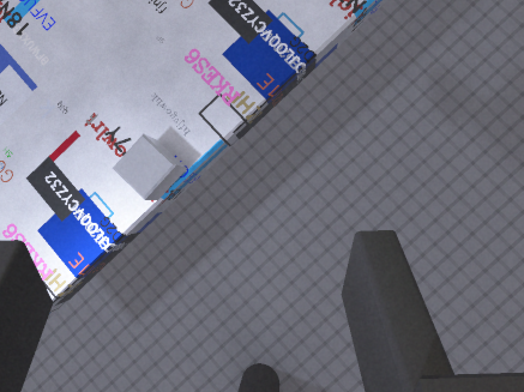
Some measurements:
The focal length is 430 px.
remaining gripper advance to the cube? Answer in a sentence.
Only counting the approach direction, the cube is forward of the fingertip plane by 11.8 centimetres.
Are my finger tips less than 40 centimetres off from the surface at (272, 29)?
Yes
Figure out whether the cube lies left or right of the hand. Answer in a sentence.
Aligning the TCP with the cube requires a shift to the left.
